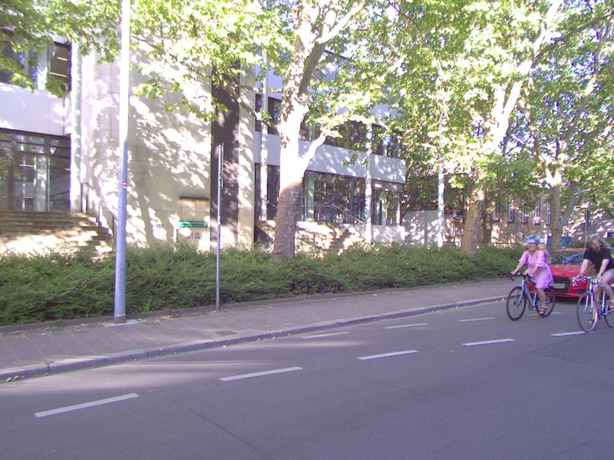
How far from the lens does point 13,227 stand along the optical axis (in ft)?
44.5

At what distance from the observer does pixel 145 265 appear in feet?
30.0

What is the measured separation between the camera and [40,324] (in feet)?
23.3

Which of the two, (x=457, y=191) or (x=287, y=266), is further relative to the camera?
(x=457, y=191)

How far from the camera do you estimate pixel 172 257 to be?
32.7ft

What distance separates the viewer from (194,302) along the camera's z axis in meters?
9.07

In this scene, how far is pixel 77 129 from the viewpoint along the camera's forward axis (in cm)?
1586

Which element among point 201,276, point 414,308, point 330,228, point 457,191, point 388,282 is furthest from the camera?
point 457,191

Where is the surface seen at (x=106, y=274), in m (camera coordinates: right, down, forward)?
(-3.72, 0.80, 8.48)

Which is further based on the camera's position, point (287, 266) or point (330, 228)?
point (330, 228)

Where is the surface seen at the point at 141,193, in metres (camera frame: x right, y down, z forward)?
(-5.94, -1.25, 16.50)

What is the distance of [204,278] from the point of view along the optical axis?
9539 millimetres

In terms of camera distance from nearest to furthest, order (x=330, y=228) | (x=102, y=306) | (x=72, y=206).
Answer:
(x=102, y=306)
(x=72, y=206)
(x=330, y=228)

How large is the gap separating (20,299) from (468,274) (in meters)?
13.5

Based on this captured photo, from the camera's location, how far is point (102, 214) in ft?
53.1

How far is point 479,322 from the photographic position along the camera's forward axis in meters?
9.09

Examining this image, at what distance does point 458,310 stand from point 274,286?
4.19 meters

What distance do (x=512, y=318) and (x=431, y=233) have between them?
3518 cm

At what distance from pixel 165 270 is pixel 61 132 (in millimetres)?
12894

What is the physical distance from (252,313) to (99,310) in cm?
276

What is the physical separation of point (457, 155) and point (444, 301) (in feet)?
18.6

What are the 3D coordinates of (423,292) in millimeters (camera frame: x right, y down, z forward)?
(3201, 1664, 13041)

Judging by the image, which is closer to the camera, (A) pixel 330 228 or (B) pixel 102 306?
(B) pixel 102 306
